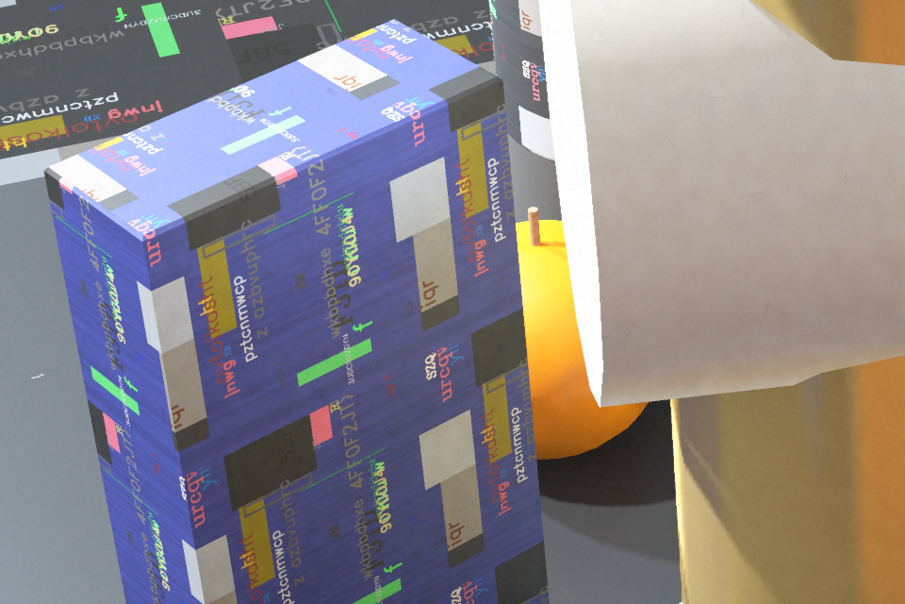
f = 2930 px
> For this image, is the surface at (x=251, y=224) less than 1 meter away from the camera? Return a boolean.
True
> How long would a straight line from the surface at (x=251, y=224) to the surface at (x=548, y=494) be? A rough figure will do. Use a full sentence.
The Euclidean distance from the surface at (x=251, y=224) to the surface at (x=548, y=494) measures 0.21 meters.
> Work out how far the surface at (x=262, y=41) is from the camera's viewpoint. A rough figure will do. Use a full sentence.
As far as I can tell, the surface at (x=262, y=41) is 2.81 meters from the camera.
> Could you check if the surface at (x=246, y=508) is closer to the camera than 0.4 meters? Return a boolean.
False
